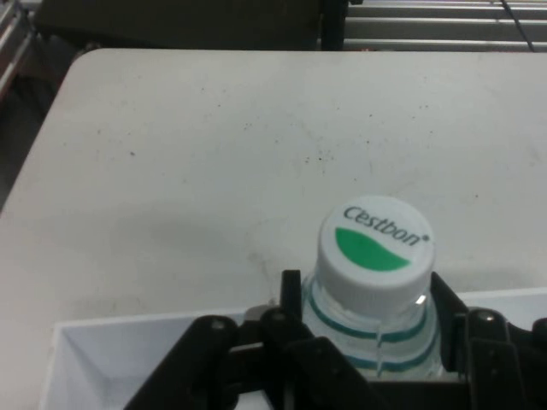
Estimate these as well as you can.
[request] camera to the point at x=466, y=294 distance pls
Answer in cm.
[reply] The depth is 25.4 centimetres.
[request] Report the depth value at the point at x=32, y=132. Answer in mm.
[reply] It's 829 millimetres away.
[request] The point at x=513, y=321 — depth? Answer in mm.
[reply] The point at x=513, y=321 sits about 272 millimetres away.
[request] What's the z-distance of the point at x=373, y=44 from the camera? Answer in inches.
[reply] 25.0 inches, roughly.
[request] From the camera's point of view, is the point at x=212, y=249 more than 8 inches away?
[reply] Yes
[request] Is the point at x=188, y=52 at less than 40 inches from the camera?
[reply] Yes
